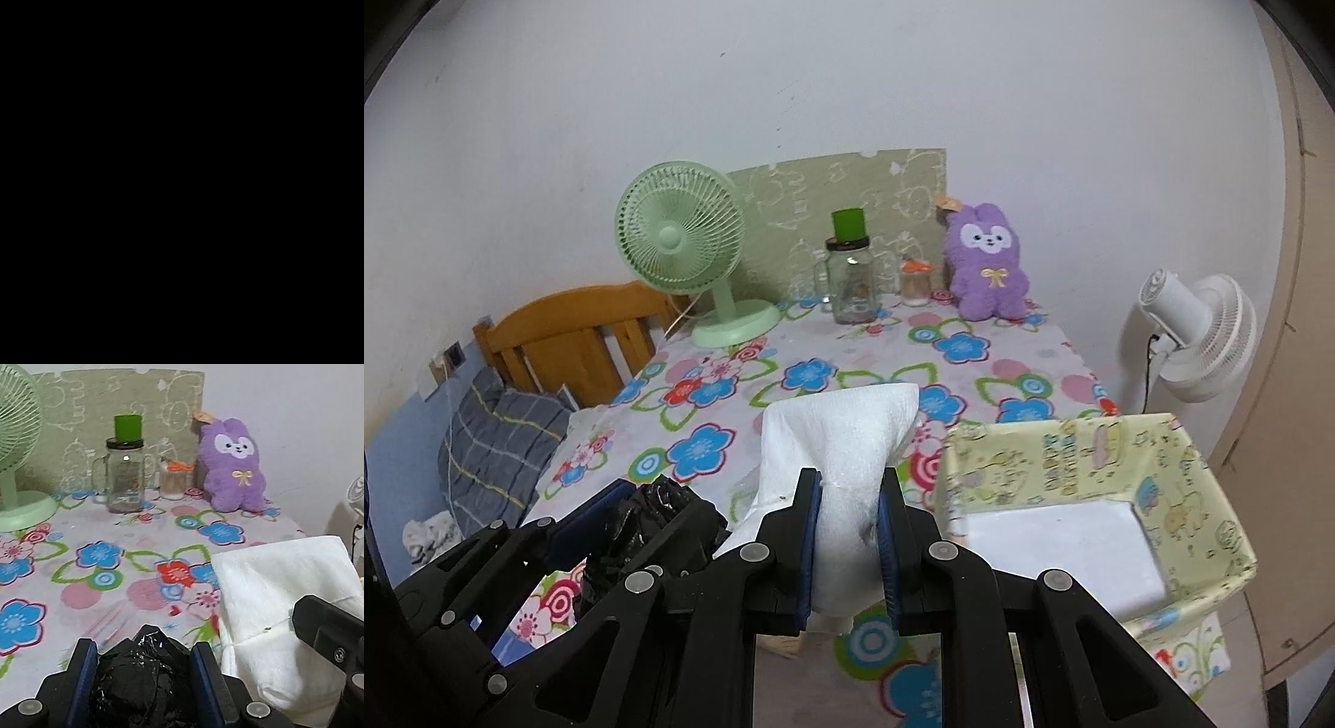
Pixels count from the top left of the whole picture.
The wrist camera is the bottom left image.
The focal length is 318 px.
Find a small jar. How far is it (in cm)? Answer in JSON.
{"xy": [174, 477], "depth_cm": 64.1}
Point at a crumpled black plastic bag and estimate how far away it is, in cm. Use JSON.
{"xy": [143, 701], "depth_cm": 9.4}
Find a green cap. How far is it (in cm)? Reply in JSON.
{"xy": [127, 429], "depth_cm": 53.3}
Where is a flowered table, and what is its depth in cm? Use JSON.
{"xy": [35, 578], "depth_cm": 43.3}
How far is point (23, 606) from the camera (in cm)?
38.0
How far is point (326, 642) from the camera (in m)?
0.095
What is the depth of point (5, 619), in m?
0.358
